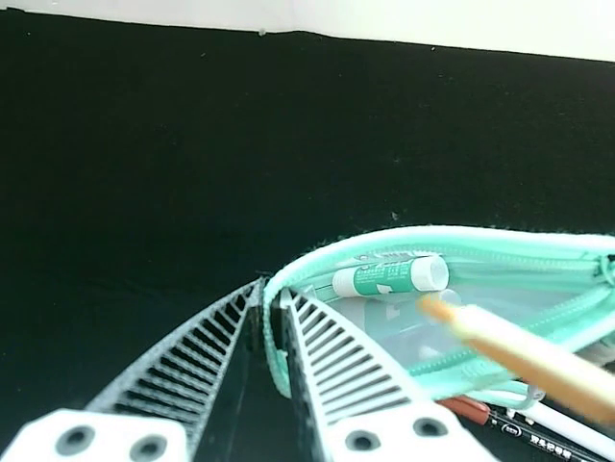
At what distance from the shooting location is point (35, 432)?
0.240 feet

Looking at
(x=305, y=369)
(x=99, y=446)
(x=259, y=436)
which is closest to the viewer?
(x=99, y=446)

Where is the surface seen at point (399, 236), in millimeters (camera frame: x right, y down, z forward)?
(30, 2, 141)

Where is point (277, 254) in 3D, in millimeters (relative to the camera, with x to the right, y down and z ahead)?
(-22, 17, 312)

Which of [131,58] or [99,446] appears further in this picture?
[131,58]

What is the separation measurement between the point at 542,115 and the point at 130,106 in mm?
329

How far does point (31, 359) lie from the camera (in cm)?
29.0

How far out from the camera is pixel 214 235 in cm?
31.3

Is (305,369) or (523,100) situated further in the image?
(523,100)

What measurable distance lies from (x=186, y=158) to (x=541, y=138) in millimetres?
279

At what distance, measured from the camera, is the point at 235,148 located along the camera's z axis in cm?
33.3

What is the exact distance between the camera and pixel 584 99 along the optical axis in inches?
14.00

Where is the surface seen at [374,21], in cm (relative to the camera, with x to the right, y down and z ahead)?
(5.8, -18.2, 38.0)

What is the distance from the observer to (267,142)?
1.098 feet

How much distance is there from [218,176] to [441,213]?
6.79 inches

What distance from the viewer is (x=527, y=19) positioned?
382 mm

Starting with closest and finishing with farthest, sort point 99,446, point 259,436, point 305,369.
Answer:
point 99,446
point 305,369
point 259,436

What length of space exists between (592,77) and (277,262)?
0.304 meters

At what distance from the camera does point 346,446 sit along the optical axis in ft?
0.243

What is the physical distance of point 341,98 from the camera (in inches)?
13.66

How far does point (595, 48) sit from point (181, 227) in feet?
1.263

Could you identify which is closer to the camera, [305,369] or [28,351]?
[305,369]

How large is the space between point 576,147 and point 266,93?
0.819 ft
